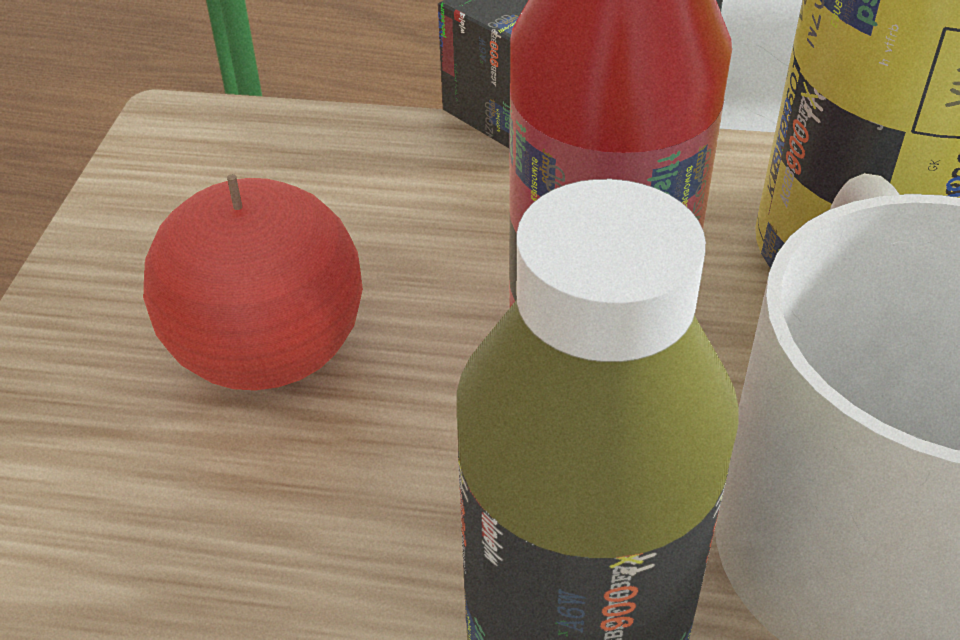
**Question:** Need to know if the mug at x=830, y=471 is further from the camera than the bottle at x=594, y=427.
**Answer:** Yes

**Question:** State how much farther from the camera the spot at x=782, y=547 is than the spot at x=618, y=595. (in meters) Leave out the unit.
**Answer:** 0.044

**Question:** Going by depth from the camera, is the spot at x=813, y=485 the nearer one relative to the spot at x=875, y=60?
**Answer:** Yes

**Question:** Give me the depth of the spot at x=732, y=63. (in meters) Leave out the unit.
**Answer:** 0.451

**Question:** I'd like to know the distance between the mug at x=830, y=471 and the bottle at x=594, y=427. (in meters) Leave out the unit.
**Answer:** 0.067

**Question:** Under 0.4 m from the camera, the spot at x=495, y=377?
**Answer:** Yes

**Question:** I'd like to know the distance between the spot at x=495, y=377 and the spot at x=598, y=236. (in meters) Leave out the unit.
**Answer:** 0.032

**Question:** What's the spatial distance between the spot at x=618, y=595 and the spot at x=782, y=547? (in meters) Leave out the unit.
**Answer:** 0.061

